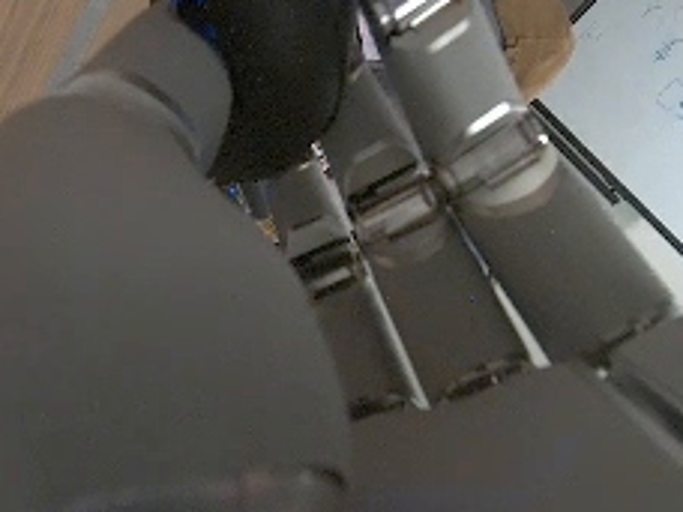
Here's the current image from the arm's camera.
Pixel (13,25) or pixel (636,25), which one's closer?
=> Looking at pixel (636,25) and pixel (13,25), what sits nearer the lens is pixel (13,25).
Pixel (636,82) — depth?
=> The image puts pixel (636,82) at a depth of 6.3 ft.
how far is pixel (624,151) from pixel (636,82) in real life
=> The estimated distance from pixel (624,151) to pixel (636,82) is 0.6 ft.
